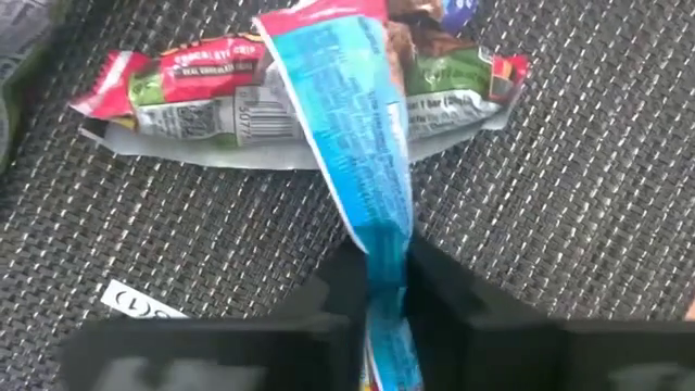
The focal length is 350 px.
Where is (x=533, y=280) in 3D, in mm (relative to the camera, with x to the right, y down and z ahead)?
(74, 34, 137)

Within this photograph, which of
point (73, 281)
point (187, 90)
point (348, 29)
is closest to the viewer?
point (348, 29)

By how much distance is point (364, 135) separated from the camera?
0.280 ft

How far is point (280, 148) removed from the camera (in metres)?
0.117

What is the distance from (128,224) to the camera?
128 mm

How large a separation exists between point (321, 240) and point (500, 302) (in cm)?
7.7

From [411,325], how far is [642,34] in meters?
0.142

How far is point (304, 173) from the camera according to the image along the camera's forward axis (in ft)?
0.428

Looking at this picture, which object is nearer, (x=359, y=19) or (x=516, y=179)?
(x=359, y=19)

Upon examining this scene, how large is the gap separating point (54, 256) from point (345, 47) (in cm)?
12.9

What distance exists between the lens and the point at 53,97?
0.125 meters

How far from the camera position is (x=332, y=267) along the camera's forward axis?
0.260ft

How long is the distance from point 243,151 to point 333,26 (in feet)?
0.173

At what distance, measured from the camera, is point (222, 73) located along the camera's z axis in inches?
4.18

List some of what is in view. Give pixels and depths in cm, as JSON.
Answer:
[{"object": "red-and-green bar", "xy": [206, 92], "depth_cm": 10.7}, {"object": "light-blue bar", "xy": [358, 141], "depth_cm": 8.5}]

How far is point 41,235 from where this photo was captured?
0.416 feet

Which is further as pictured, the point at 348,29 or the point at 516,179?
the point at 516,179

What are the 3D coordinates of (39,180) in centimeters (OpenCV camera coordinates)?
(-11.0, -0.5, 12.6)
